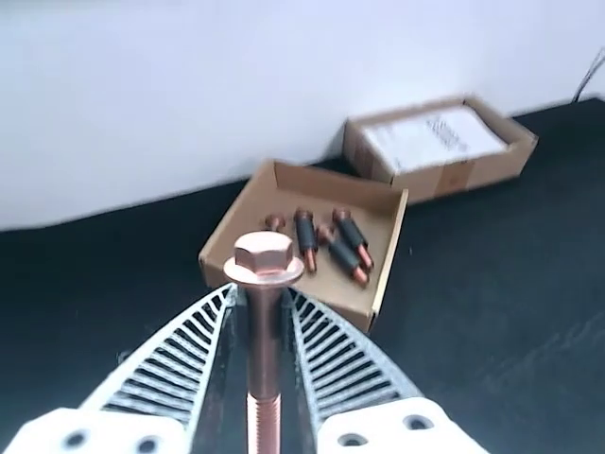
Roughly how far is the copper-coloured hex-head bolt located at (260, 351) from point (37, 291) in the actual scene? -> 38.1 centimetres.
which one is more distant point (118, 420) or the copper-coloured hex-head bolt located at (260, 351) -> The copper-coloured hex-head bolt located at (260, 351).
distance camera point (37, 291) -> 42.5 centimetres.
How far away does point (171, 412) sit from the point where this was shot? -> 8.4 centimetres.
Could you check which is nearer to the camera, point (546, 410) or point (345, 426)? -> Point (345, 426).
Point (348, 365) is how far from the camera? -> 9.4 centimetres.
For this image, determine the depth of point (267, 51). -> 46.9 centimetres.
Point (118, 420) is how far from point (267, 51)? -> 45.1 centimetres.
